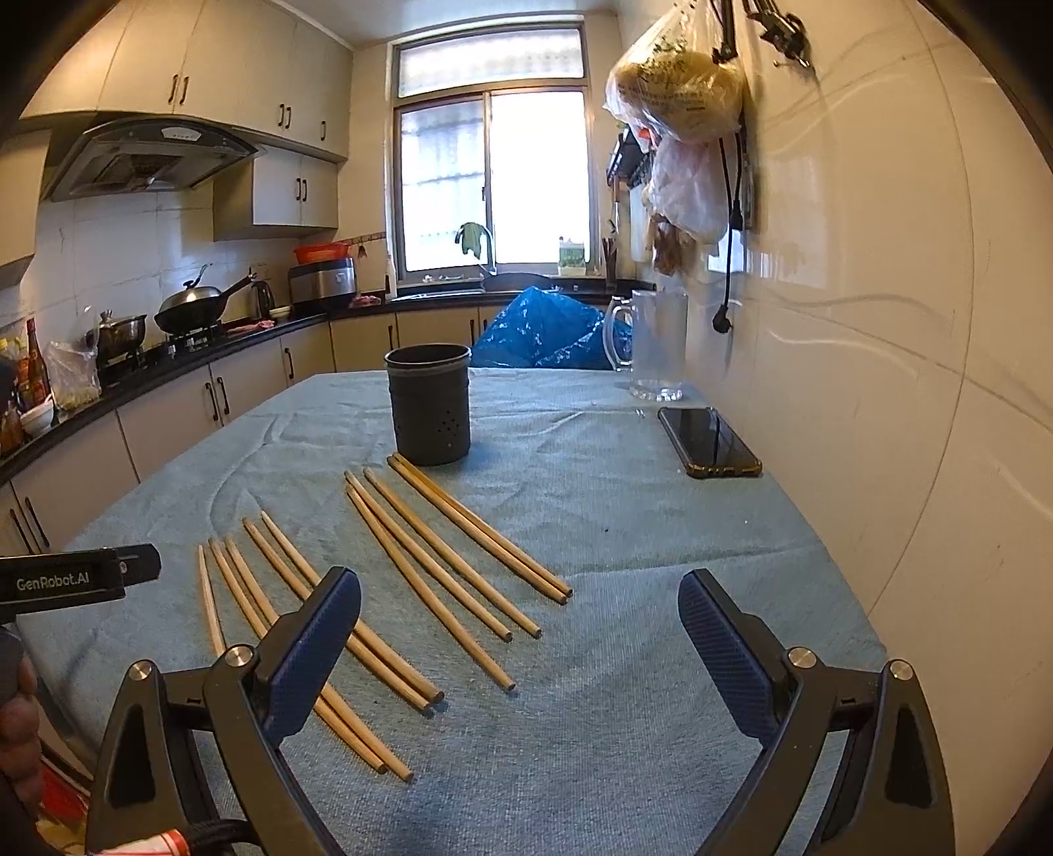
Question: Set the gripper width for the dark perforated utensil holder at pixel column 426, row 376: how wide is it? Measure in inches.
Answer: Approx. 2.8 in.

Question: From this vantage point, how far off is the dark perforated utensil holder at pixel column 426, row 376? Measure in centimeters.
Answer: Approx. 33.2 cm.

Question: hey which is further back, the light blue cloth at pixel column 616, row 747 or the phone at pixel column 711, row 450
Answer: The phone.

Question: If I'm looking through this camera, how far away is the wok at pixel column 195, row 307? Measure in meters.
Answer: Approx. 1.019 m.

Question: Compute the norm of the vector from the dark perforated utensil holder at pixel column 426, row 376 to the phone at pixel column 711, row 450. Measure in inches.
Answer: Approx. 10.9 in.

